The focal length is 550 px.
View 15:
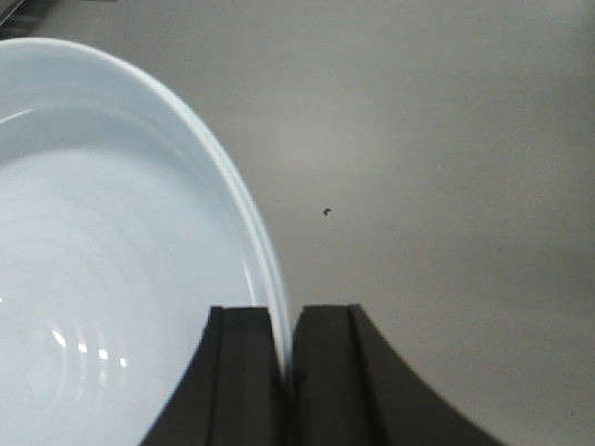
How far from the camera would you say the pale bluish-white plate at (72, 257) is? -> The camera is 0.16 meters from the pale bluish-white plate at (72, 257).
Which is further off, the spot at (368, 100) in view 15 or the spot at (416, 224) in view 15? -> The spot at (368, 100) in view 15 is deeper.
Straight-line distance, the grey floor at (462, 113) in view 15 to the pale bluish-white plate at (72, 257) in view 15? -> approx 1.53 meters
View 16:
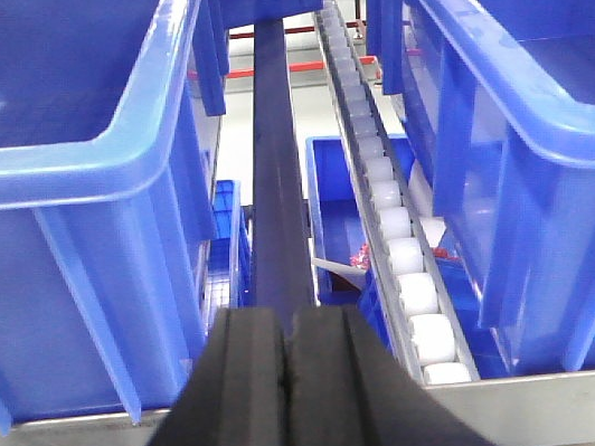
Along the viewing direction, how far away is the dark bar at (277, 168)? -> Depth: 0.47 meters.
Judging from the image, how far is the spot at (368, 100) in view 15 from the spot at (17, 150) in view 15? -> The distance is about 1.51 meters.
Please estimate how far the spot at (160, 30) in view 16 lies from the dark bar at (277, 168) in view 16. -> That's roughly 0.20 meters.
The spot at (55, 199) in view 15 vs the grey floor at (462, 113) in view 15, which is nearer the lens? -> The spot at (55, 199) in view 15.
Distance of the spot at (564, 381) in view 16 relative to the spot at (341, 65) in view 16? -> Best guess: 0.46 meters.
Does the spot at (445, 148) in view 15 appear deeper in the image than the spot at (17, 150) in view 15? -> Yes
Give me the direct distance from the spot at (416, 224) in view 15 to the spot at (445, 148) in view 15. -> I get 0.26 meters.
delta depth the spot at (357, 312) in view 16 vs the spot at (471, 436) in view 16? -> by 0.04 meters
